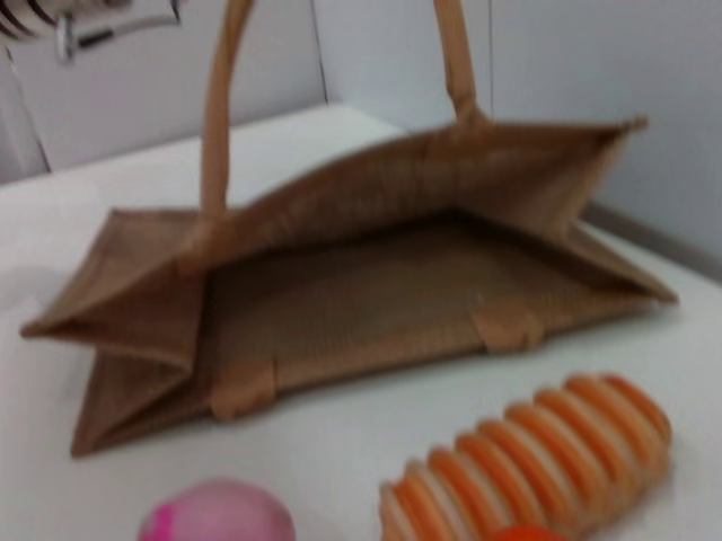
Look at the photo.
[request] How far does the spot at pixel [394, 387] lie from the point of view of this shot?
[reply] Approximately 44.4 cm
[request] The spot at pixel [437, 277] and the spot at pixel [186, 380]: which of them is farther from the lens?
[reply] The spot at pixel [437, 277]
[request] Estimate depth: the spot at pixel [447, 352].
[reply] Approximately 45.7 cm
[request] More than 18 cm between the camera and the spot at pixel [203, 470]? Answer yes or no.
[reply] Yes
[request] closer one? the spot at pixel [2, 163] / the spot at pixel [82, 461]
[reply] The spot at pixel [82, 461]
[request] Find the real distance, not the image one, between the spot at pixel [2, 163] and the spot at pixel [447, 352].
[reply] Approximately 66.3 cm
